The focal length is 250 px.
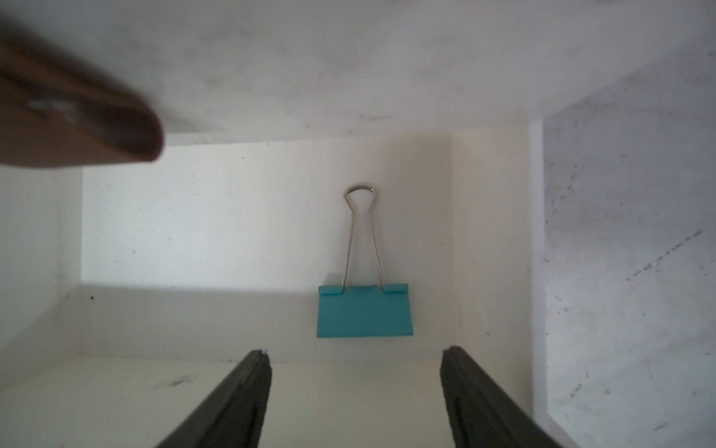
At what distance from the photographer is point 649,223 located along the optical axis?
158 mm

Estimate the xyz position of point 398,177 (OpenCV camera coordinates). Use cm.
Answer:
(2.8, -2.3, 15.3)

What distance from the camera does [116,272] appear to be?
15.6 cm

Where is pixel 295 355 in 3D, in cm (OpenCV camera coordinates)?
(-3.5, 7.9, 15.6)

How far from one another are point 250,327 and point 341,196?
0.311ft

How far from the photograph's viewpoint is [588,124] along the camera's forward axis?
0.160 metres

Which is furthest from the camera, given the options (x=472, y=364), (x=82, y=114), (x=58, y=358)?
(x=58, y=358)

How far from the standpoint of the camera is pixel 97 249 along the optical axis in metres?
0.156

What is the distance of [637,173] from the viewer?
15.9cm

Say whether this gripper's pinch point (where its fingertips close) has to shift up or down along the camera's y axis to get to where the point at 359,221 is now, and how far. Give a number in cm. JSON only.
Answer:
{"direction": "up", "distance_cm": 4.9}

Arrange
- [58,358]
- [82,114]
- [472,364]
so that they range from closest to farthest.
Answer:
[82,114] < [472,364] < [58,358]

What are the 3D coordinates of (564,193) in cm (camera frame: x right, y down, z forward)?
(13.5, -1.4, 16.0)

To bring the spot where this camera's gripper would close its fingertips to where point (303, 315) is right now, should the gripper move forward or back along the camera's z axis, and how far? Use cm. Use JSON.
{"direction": "forward", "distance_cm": 6.1}

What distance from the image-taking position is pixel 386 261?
156 mm

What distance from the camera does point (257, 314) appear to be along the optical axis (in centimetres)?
15.6

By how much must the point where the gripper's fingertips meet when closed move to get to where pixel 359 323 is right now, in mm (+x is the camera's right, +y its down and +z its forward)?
(3, 2, 40)

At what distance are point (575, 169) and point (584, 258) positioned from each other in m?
0.053

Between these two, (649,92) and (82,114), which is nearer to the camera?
(82,114)

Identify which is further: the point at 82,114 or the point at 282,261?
the point at 282,261

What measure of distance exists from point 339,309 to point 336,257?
29 millimetres

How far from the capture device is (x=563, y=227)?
159 millimetres

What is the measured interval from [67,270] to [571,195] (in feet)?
1.028

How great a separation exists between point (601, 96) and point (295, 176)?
199 millimetres

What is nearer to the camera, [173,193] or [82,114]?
[82,114]

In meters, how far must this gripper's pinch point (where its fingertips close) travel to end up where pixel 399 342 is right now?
0.070

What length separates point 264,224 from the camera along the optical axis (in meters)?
0.154
